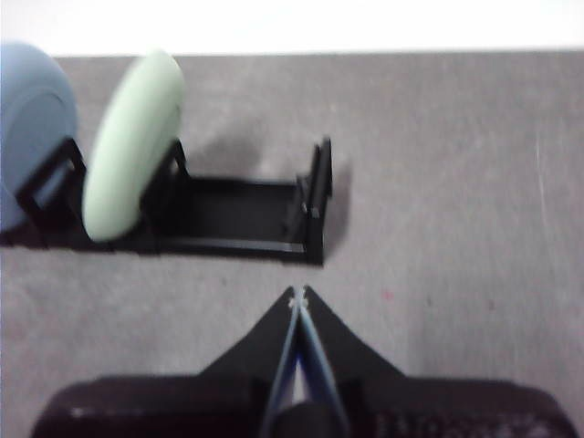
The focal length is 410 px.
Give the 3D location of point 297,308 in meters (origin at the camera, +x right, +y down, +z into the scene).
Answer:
(-0.001, 0.025, 0.111)

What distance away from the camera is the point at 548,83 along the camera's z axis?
0.620 meters

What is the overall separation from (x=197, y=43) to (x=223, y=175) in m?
0.382

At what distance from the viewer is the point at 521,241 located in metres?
0.417

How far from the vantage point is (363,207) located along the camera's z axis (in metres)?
0.467

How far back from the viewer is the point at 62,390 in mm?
342

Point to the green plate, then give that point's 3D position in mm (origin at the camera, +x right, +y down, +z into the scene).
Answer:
(129, 147), at (-134, -55, 324)

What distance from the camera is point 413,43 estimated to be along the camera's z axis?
0.730 meters

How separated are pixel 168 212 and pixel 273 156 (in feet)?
0.524

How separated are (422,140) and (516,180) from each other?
0.412 ft

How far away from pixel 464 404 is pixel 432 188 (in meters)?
0.450

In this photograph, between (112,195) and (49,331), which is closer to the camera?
(112,195)

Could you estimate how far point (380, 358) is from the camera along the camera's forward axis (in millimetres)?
88

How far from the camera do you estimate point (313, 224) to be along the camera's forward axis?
37.1 centimetres

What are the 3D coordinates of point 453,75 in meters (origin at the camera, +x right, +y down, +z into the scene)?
(0.245, -0.227, 0.659)

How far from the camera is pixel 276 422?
87 millimetres

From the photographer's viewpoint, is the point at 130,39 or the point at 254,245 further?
the point at 130,39

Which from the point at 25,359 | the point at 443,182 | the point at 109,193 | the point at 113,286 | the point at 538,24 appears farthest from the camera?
the point at 538,24
